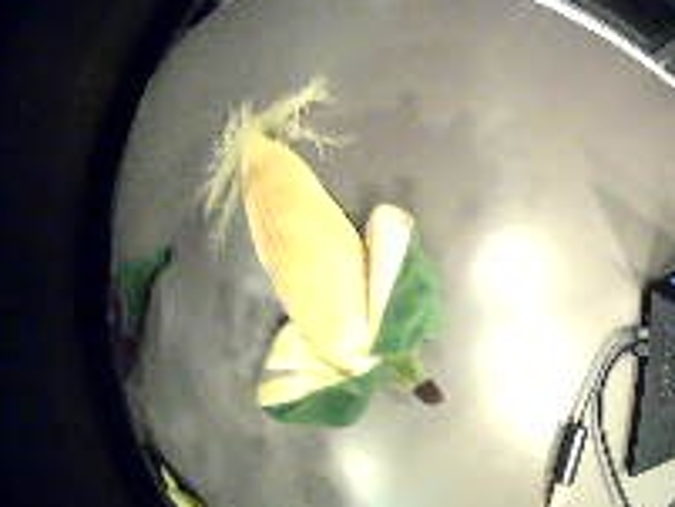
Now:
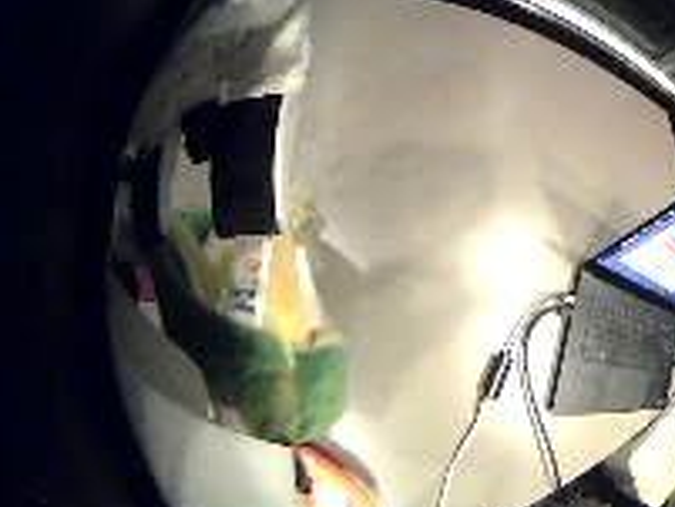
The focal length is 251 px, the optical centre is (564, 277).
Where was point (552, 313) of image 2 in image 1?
[627, 354]
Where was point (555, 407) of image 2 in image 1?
[634, 464]
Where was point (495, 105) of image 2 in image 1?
[524, 87]
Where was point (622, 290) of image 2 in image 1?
out of view
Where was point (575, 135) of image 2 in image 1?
[617, 126]
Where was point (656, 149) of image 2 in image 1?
out of view
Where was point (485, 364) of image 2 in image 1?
[556, 442]
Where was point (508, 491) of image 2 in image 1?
out of view
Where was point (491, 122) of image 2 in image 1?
[524, 107]
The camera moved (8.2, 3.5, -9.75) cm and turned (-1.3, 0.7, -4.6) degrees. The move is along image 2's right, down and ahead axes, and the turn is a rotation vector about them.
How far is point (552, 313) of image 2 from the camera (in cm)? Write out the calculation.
Same point in image 1: (627, 354)
Lens distortion: small
With the camera's turn undone = (627, 354) rotated by (1.3, -0.7, 4.6) degrees = (617, 352)
Parallax in x = 617 − 552 = 65 px
Pixels from centre = 617 − 564 = 53 px
Depth = (focal length × move right − pixels from centre × move ahead) ÷ parallax = (251 × 8.2 − 53 × (-9.75)) ÷ 65 = (2058.2 − (-516.75)) ÷ 65 = 2574.95 ÷ 65 = 39.6 cm
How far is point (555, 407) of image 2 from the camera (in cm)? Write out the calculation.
Same point in image 1: (634, 464)
Lens distortion: too large to triangulate
Estimated depth ≈ 36.4 cm
